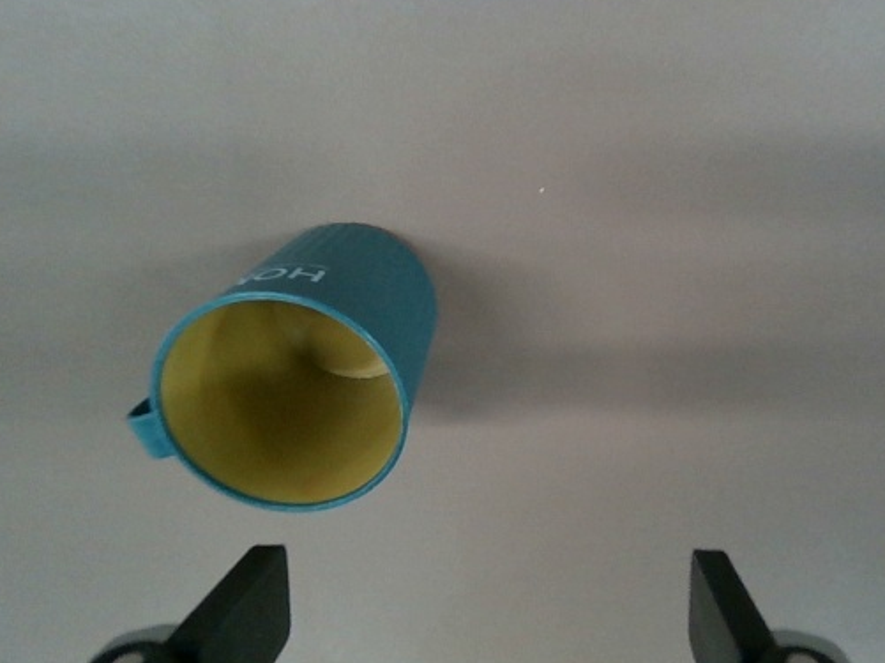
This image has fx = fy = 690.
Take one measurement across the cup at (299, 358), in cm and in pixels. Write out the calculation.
True size ≈ 11.7 cm
Opposite edges: (235, 497), (361, 225)
Size in the image = √((361 - 235)² + (497 - 225)²) = 300 px
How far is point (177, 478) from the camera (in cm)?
35.1
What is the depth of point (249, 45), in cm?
27.0
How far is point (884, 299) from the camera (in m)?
0.312
